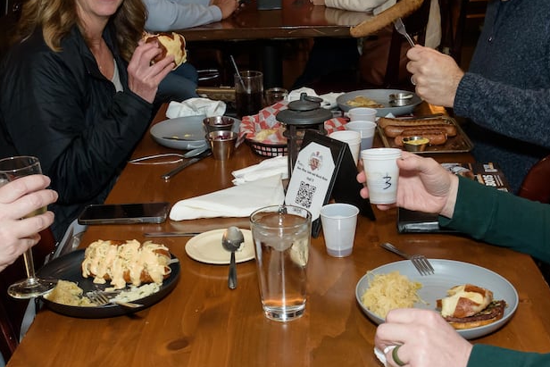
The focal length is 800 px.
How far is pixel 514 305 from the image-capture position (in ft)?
4.43

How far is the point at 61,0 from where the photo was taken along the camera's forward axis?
259 centimetres

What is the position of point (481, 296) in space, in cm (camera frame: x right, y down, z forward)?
(35, 19, 137)

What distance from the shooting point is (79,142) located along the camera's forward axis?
7.61ft

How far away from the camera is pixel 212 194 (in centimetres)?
190

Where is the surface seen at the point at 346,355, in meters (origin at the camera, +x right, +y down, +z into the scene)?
(0.11, 0.27, 1.28)

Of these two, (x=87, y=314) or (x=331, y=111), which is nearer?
(x=87, y=314)

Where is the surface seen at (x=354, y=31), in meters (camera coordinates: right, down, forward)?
(0.39, -0.76, 3.95)

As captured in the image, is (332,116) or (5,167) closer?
(5,167)

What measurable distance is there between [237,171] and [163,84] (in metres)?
1.89

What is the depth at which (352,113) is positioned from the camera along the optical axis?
7.48ft

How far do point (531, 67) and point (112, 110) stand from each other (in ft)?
4.09

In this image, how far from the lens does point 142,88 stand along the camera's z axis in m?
2.33

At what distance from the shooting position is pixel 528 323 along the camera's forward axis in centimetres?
135

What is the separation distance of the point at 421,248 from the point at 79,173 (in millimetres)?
1088

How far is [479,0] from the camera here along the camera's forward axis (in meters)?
8.20

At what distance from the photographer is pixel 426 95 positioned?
228 centimetres

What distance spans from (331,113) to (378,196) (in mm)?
512

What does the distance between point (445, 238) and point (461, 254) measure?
9 cm

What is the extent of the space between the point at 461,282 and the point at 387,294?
0.19 m
